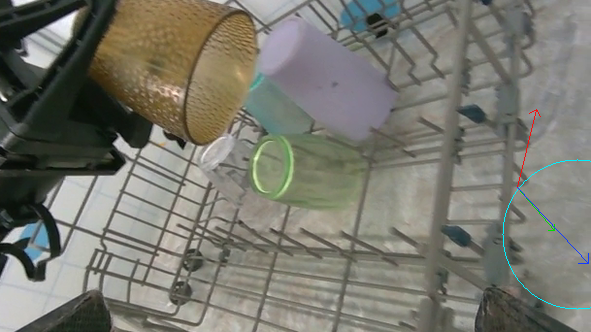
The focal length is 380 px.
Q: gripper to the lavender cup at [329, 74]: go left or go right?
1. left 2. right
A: 2
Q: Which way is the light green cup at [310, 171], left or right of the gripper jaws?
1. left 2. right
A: 2
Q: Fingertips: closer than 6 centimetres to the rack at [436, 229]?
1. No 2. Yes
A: 1
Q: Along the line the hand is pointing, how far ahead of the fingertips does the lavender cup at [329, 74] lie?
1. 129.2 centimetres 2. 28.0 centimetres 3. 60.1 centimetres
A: 2
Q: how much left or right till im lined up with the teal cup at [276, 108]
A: 1.6 centimetres to the left
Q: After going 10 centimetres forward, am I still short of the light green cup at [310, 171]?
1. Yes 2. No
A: 1
